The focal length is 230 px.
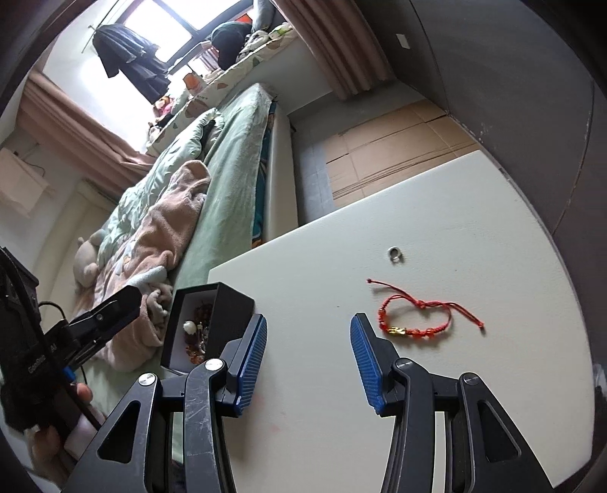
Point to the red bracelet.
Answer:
(417, 315)

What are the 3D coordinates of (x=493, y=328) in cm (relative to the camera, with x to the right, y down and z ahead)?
(14.5, 5.2, 13.4)

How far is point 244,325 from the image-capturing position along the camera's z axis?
0.26m

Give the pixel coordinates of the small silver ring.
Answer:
(395, 254)

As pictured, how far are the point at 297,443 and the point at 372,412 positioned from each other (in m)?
0.08

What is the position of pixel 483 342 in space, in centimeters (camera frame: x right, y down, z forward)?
(13.6, 6.2, 13.4)

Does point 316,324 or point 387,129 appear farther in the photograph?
point 387,129

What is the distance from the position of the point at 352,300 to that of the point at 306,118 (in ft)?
5.37

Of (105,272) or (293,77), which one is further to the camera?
(293,77)

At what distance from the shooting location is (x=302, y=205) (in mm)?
1017

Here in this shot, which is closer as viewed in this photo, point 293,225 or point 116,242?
point 293,225

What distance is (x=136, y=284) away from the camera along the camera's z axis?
0.37 metres

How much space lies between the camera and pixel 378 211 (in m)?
0.25

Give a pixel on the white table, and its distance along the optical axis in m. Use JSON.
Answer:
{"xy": [474, 212], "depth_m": 0.180}

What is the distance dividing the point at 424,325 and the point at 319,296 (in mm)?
109

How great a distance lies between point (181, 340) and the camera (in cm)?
27.4

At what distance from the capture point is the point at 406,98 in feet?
3.29

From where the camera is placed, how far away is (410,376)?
6.7 centimetres

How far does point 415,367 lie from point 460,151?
0.96 meters

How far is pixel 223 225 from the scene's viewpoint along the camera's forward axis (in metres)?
0.46
